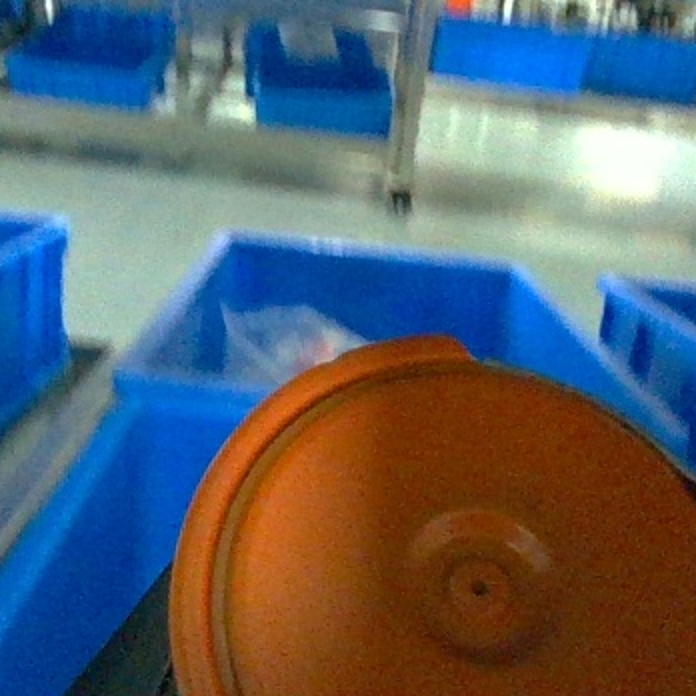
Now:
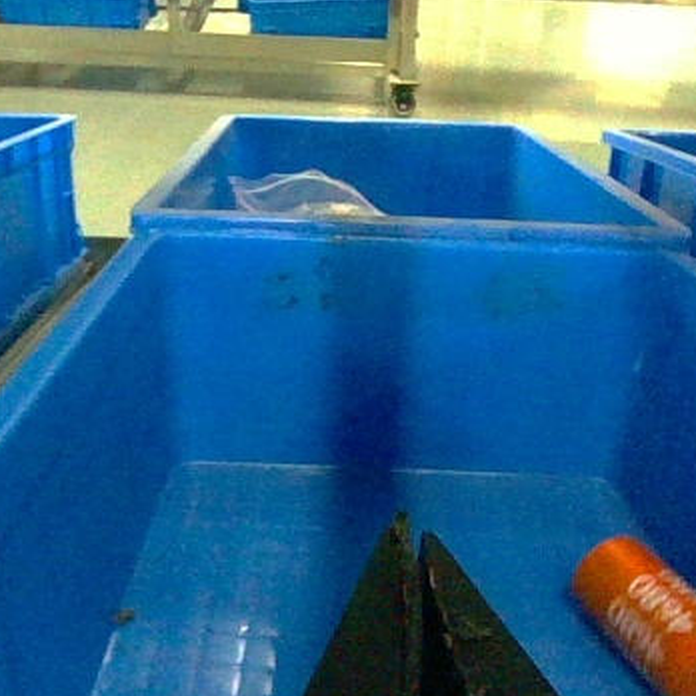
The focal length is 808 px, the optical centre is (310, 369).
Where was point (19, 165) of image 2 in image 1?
[6, 277]
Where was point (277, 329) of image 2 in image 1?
hidden
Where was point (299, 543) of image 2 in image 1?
out of view
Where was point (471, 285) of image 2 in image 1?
hidden
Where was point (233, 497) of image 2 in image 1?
hidden
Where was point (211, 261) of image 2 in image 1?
[192, 435]
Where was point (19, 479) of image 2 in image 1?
out of view
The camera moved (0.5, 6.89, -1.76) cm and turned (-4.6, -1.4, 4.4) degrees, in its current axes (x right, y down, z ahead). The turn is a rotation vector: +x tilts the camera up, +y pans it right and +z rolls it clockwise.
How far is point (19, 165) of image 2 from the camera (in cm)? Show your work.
Same point in image 1: (6, 277)
Lens distortion: small
Without the rotation = (6, 277) rotated by (4.6, 1.4, -4.4) degrees = (16, 235)
Disparity in y = 235 - 165 = 70 px
Pixels from centre = 235 - 369 = -134 px
Depth = (focal length × move down - pixels from centre × move ahead) / disparity = (808 × 6.89 - (-134) × (-1.76)) / 70 = (5567.12 - 235.84) / 70 = 5331.28 / 70 = 76.2 cm
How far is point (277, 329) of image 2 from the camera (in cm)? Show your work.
Same point in image 1: hidden, so can't triangulate
Depth ≈ 48.9 cm
